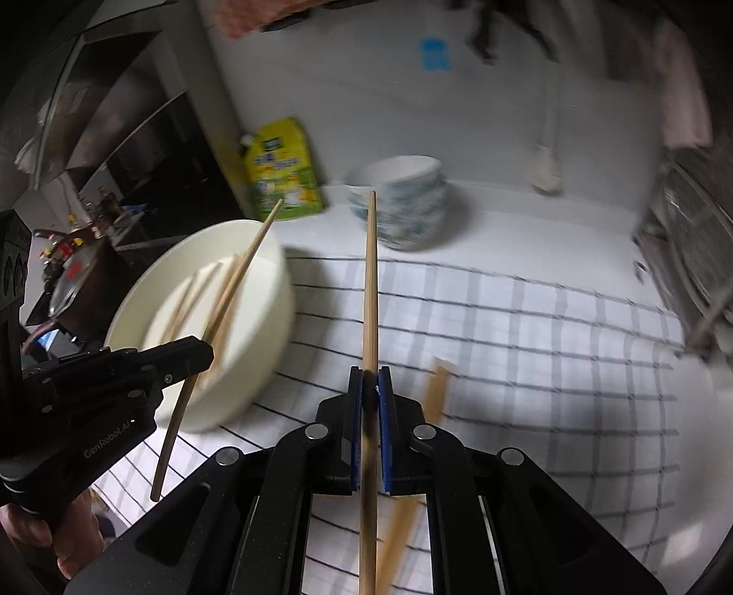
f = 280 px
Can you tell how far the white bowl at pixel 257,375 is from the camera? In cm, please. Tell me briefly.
24.7 cm from the camera.
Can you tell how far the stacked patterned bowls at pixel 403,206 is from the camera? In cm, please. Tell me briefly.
28.4 cm from the camera.
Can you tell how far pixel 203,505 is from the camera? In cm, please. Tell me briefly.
4.9 cm from the camera.
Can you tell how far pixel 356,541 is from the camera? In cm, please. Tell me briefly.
16.8 cm from the camera.
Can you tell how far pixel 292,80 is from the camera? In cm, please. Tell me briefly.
30.4 cm from the camera.
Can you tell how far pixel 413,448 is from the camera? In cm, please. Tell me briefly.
7.5 cm from the camera.
